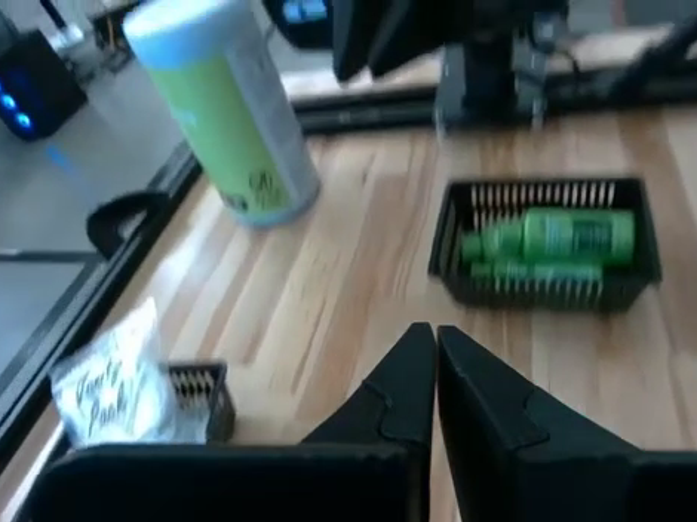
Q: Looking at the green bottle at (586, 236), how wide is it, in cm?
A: 4.4 centimeters.
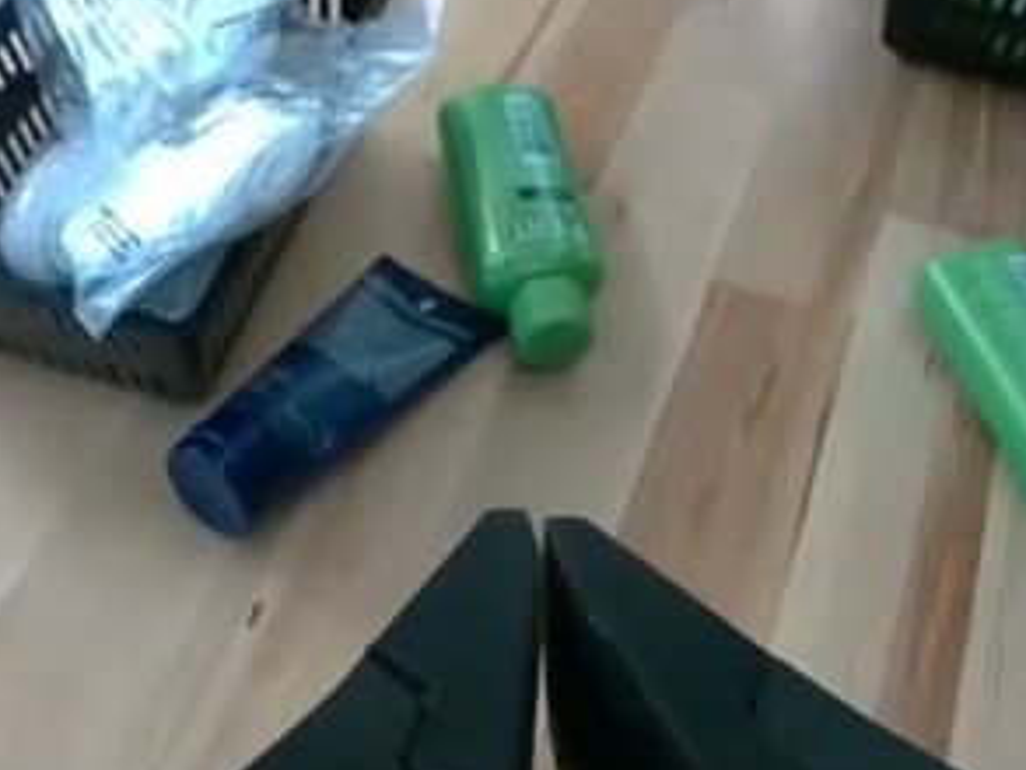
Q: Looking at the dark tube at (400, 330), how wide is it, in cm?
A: 3.5 centimeters.
